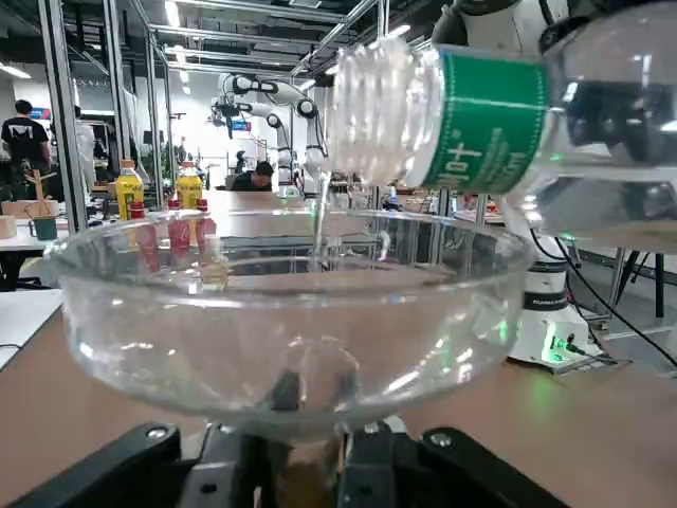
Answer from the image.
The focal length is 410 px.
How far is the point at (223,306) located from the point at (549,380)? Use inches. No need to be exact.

Around 31 inches

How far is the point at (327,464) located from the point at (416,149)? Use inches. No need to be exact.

Around 5 inches

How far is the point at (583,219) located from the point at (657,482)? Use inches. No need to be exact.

Around 21 inches

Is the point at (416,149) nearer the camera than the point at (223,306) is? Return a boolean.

False

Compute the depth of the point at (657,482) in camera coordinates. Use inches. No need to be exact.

Around 20 inches

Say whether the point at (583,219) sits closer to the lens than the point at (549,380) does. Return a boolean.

True

